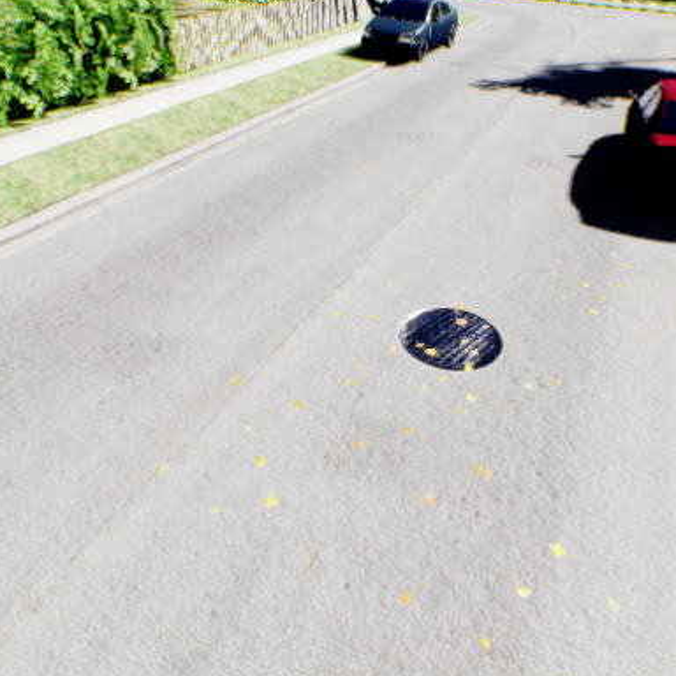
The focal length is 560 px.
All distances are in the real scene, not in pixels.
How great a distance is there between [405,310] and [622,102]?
1186cm

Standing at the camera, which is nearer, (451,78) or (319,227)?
(319,227)

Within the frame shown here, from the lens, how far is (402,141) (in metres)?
11.3

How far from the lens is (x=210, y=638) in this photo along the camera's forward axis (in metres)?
3.71

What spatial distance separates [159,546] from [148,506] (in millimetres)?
380

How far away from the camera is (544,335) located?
6.20m

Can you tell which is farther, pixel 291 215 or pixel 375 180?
pixel 375 180

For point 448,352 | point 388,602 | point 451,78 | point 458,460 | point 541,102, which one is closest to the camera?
point 388,602

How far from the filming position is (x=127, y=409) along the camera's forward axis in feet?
17.4

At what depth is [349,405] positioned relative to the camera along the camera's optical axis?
5.32 meters

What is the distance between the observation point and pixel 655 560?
4.06 m

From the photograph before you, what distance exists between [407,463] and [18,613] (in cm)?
287

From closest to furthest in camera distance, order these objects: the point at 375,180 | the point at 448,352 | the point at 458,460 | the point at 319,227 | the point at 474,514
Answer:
the point at 474,514, the point at 458,460, the point at 448,352, the point at 319,227, the point at 375,180

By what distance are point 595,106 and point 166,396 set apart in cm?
1351

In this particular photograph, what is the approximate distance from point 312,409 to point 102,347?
2.35 m

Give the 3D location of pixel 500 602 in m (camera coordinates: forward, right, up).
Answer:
(3.84, 1.12, -1.80)

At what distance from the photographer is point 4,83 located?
10.9 metres

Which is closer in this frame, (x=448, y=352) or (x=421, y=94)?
(x=448, y=352)

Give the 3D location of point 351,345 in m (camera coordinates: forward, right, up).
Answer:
(6.03, 0.16, -0.08)

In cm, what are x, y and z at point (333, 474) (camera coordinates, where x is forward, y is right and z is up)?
(470, -2, -111)

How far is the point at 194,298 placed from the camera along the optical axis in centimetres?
673

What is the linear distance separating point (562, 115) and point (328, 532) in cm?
1252

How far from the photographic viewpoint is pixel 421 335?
20.3 ft
